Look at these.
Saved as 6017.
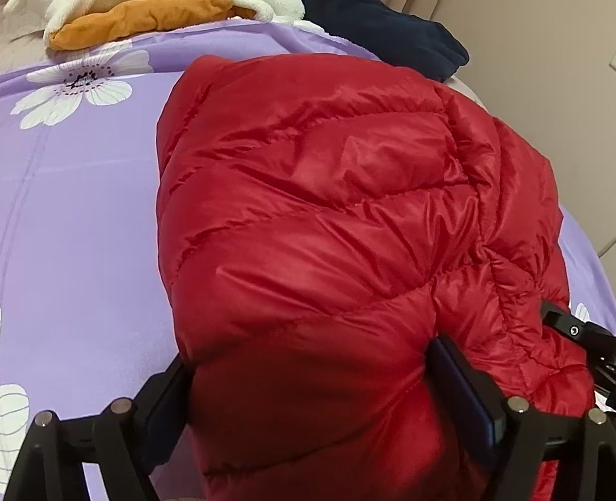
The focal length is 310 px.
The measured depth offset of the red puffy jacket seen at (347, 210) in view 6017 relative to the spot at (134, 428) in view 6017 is 3 cm.
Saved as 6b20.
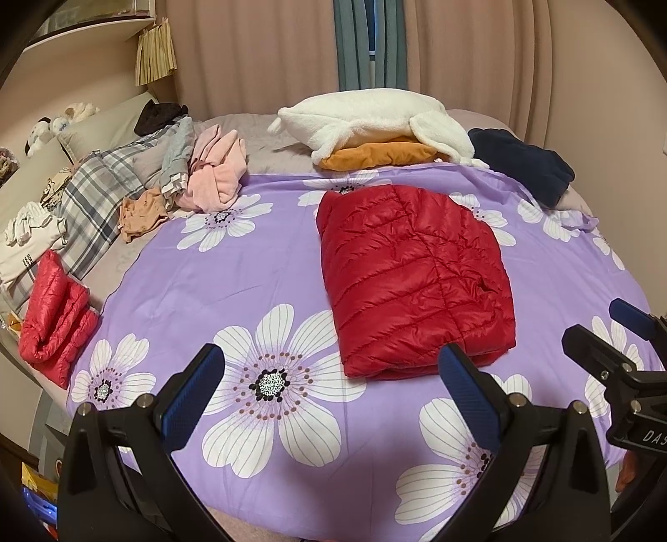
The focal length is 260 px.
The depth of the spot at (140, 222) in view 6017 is 21 cm.
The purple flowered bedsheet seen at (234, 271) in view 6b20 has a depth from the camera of 44 cm.
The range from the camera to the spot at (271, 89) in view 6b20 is 108 cm.
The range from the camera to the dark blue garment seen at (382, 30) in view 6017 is 42 cm.
